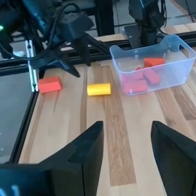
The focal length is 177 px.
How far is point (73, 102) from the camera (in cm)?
46.8
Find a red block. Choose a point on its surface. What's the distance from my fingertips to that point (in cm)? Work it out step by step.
Where the fingertips would meet: pixel (127, 129), depth ~ 10.9 cm
Red block: pixel (49, 84), depth ~ 49.3 cm
Forward = object depth - fingertip depth = 49.3 - 10.9 = 38.4 cm
Right of the fingertips ~ -18.3 cm
Down from the fingertips ~ -5.8 cm
Straight-line distance = sqrt(forward**2 + right**2 + down**2) = sqrt(38.4**2 + (-18.3)**2 + (-5.8)**2) = 42.9 cm
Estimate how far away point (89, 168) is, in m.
0.067
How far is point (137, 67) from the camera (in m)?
0.528
